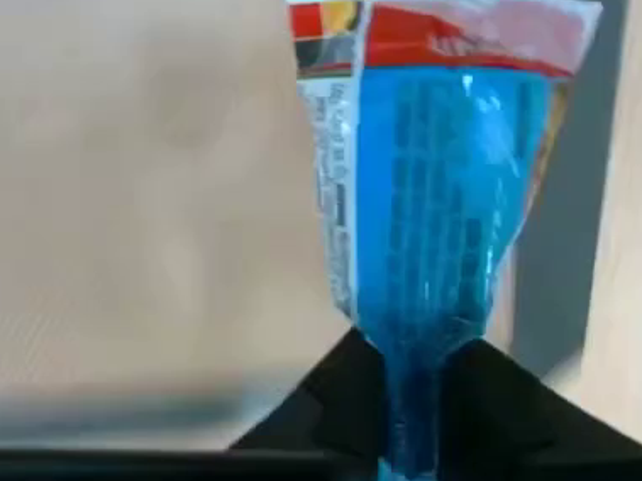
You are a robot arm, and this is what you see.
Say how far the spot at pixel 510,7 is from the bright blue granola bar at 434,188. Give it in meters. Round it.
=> About 0.03m
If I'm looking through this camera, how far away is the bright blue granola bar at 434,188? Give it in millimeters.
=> About 78mm
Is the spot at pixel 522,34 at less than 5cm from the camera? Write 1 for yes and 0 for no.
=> 0
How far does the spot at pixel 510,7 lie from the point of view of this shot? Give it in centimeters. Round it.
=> About 8cm
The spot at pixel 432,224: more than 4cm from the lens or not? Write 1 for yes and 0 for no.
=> 1
